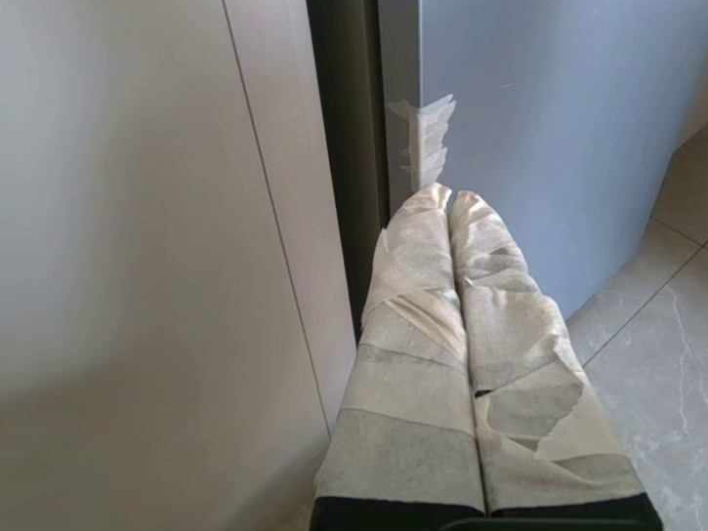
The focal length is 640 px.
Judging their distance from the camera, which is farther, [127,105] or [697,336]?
[697,336]

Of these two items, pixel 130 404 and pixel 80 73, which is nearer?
pixel 80 73

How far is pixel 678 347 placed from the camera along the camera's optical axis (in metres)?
1.100

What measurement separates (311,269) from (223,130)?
0.213 m

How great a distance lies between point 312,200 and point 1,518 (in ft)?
1.191

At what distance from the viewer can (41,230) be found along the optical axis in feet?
1.350

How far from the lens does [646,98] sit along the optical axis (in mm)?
801

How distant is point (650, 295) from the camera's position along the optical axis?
1.173 m

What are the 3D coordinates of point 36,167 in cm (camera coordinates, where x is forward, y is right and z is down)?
(38.6, -18.7, -5.8)

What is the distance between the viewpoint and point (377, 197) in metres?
0.604

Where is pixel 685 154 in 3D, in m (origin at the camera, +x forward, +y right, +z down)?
(1.397, 0.755, -0.252)

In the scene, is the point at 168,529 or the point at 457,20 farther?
the point at 168,529

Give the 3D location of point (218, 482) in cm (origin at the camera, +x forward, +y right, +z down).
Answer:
(75.1, -15.5, 25.1)

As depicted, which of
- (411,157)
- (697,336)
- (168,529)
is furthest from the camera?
(697,336)

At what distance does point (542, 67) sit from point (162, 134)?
1.152ft

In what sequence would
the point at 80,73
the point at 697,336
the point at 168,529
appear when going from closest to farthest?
the point at 80,73 < the point at 168,529 < the point at 697,336

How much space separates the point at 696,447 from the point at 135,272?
0.914 meters

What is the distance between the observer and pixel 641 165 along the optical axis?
0.933m

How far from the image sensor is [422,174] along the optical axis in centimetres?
53.7

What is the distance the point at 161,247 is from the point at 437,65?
0.816 ft

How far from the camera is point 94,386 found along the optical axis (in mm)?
520

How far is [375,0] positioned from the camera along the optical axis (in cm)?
46.9

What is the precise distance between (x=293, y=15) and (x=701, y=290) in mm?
1025
